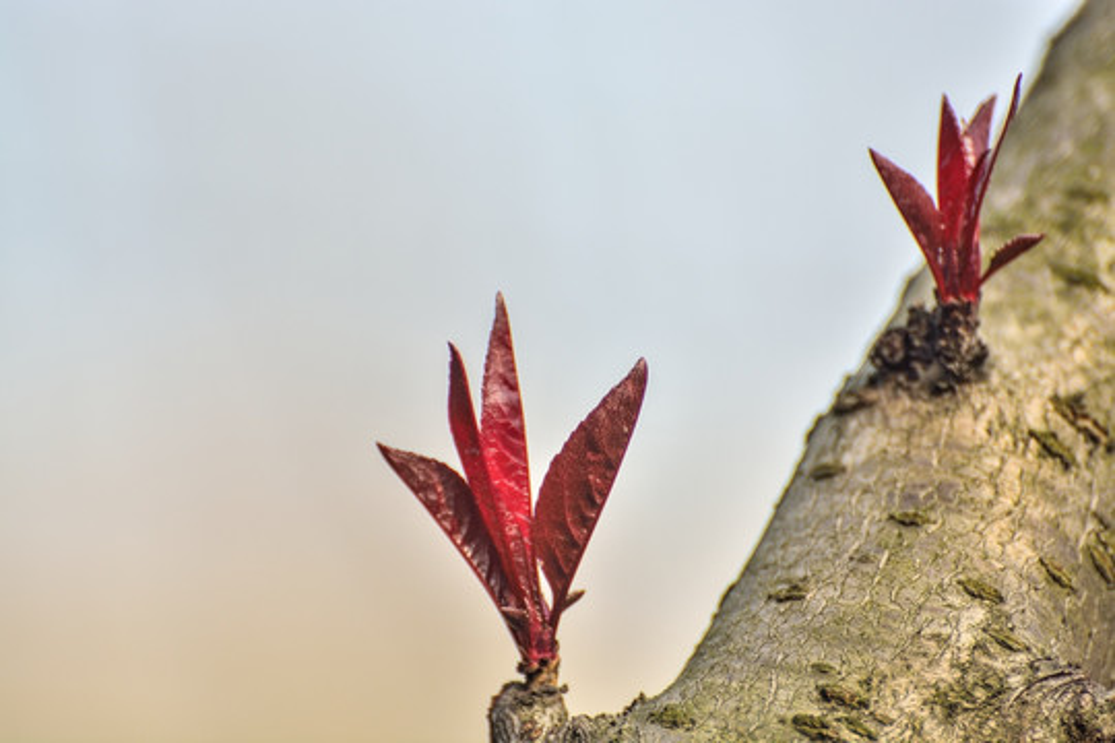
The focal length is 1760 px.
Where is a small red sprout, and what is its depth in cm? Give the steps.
Pixel: (506, 494)
Endpoints: (498, 296), (531, 675)
Apparent size = √((531 - 498)² + (675 - 296)²) = 380 px
Physical size ≈ 4.3 cm
Depth = focal length × physical size / apparent size = 1760 × 4.3 / 380 = 19.9 cm
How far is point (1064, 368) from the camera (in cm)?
25.6
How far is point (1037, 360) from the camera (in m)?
0.255
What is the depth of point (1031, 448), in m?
0.238
